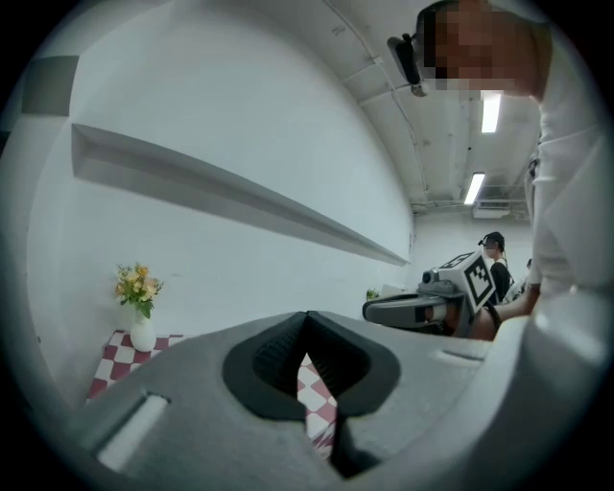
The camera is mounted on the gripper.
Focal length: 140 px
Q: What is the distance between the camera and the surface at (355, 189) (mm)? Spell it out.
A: one thousand one hundred fifty-eight millimetres
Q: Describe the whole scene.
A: A fisheye view past a gripper's dark jaws shows a room with pale walls and ceiling lights. A person in a white top and headgear stands at the right near another device with a black-and-white marker, and someone in dark clothing is further back. On the left, flowers stand on a red-and-white checked surface.
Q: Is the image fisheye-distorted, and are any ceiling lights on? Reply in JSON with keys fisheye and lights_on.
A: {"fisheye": true, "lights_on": true}
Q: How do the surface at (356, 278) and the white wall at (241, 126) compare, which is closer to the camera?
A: the white wall at (241, 126)
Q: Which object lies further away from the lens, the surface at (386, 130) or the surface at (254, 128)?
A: the surface at (386, 130)
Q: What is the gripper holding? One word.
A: Nothing
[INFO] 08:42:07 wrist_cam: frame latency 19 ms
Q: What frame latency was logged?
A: 19 ms
